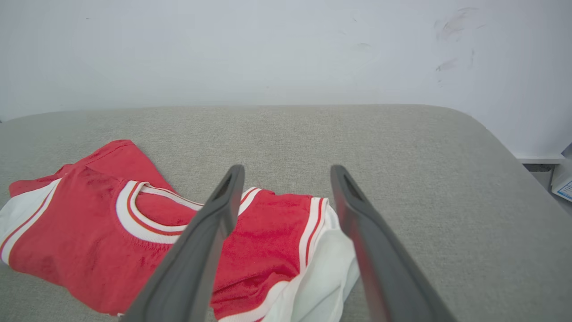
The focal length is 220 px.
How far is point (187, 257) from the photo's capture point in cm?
6.3

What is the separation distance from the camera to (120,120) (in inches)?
16.57

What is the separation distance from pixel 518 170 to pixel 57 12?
948mm

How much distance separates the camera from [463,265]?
0.198 meters

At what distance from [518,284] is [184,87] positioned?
69.7 cm

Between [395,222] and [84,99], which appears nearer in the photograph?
[395,222]

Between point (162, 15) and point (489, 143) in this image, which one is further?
point (162, 15)

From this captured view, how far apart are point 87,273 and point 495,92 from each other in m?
0.812

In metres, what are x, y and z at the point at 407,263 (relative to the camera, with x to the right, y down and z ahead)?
(0.035, 0.030, 0.062)

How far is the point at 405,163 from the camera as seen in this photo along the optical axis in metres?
0.292

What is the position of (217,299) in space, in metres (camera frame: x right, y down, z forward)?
(-0.055, 0.113, 0.174)

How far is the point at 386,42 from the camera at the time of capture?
0.472 meters

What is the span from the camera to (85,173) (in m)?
0.234

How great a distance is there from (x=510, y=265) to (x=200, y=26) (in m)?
0.637

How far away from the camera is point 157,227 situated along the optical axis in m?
0.193

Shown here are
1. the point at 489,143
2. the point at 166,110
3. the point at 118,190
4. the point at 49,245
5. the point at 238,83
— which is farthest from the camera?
the point at 238,83

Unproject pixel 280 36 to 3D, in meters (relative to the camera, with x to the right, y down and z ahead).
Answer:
(-0.010, -0.275, 0.481)

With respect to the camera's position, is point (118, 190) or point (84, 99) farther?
point (84, 99)

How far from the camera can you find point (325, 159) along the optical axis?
0.302m

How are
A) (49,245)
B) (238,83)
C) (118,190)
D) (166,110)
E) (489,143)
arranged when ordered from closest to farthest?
(49,245) → (118,190) → (489,143) → (166,110) → (238,83)

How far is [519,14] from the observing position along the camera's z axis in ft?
1.338

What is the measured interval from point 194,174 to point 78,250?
0.461 feet

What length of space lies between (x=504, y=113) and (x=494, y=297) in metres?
0.599
